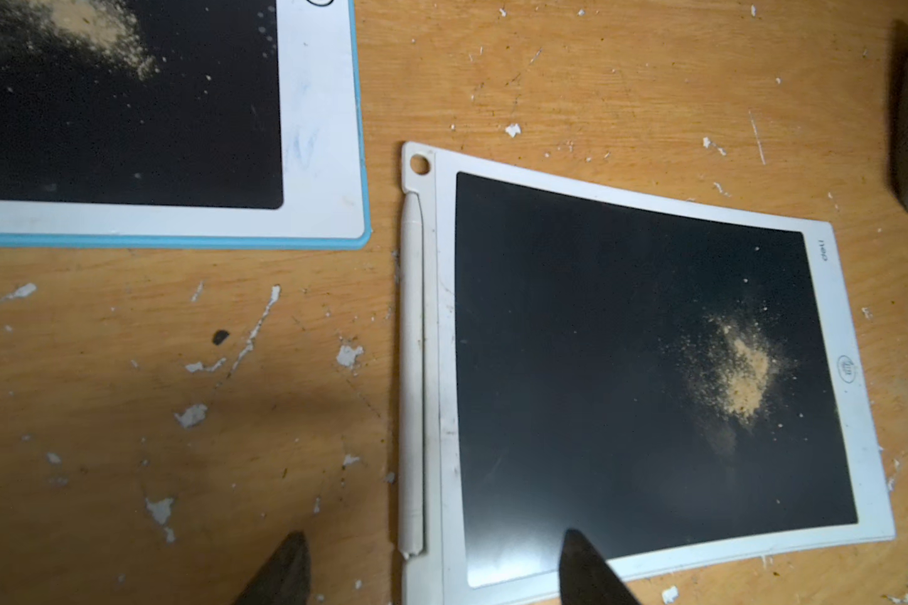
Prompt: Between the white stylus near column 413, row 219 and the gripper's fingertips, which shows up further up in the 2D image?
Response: The white stylus near column 413, row 219.

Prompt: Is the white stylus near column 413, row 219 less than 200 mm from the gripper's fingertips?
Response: Yes.

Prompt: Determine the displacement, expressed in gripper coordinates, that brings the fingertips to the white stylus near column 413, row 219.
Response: Left: 4 mm, up: 45 mm and forward: 94 mm.

